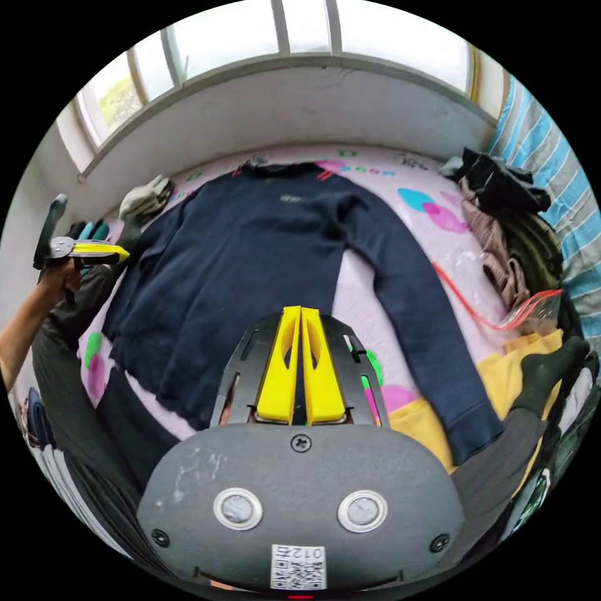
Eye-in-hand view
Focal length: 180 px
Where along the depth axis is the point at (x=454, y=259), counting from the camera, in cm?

about 35.1 centimeters

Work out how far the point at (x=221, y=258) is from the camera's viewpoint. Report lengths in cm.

about 38.3 centimeters

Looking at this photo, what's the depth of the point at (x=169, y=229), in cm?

about 43.7 centimeters

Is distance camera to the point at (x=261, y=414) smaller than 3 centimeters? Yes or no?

no

